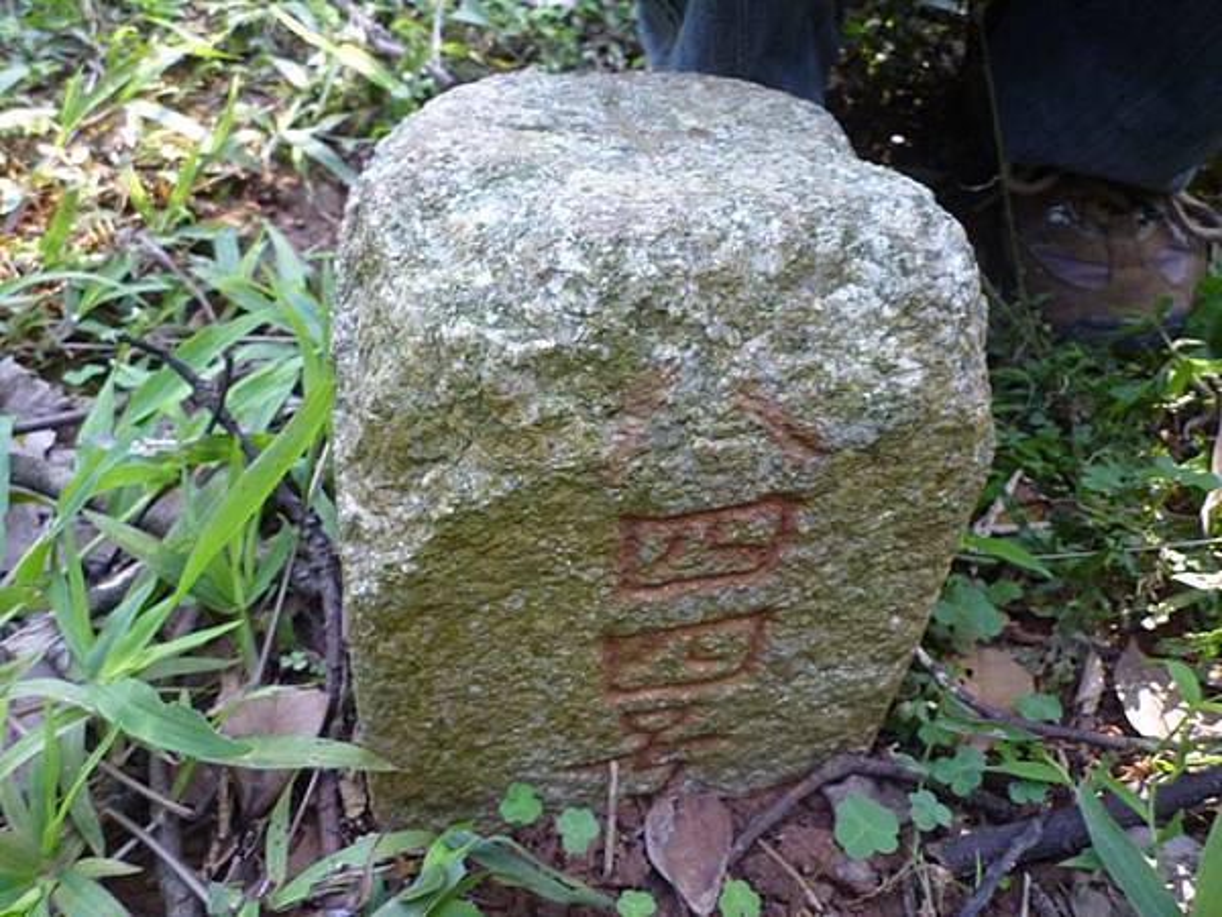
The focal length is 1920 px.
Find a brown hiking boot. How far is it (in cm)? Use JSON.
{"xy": [1111, 251], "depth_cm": 98.6}
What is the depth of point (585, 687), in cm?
70.0
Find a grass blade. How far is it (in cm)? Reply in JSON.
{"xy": [257, 483], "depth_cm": 73.7}
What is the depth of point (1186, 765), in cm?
77.2
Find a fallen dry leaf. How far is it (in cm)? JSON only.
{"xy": [273, 724], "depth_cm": 76.1}
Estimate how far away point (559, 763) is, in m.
0.729
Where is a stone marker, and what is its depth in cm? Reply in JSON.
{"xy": [640, 441], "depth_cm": 63.0}
